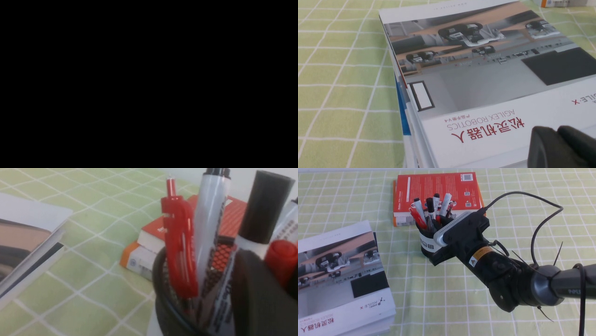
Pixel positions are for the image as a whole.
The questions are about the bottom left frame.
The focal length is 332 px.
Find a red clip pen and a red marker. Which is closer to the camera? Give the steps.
Red clip pen: at (180, 245), depth ≈ 15.9 cm
Red marker: at (282, 254), depth ≈ 11.0 cm
Comparison: 11.0 < 15.9
Answer: red marker
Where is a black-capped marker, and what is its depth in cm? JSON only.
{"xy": [263, 208], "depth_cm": 14.7}
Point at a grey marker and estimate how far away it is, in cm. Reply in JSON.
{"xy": [211, 217], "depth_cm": 17.3}
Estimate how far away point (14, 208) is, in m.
0.318
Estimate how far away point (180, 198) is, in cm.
16.4
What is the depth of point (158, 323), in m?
0.161
